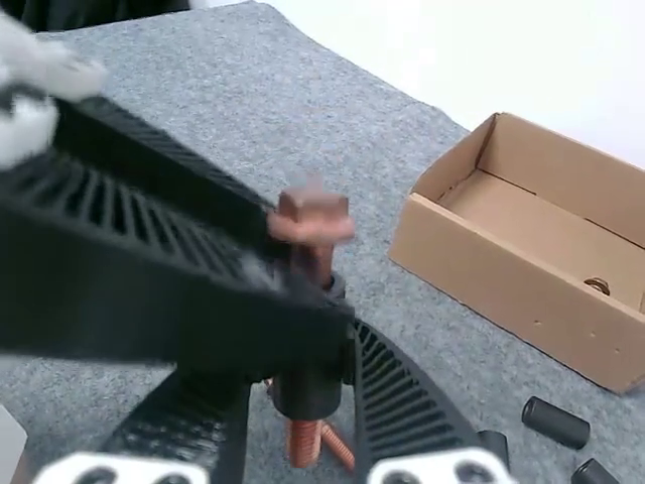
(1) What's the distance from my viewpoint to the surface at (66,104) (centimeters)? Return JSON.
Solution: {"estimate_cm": 9.2}
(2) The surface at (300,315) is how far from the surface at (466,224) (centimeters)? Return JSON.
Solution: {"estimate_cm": 24.3}
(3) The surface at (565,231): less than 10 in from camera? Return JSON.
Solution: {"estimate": false}
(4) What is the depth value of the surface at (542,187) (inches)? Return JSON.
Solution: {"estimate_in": 17.7}
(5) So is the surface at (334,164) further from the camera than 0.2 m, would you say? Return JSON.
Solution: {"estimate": true}
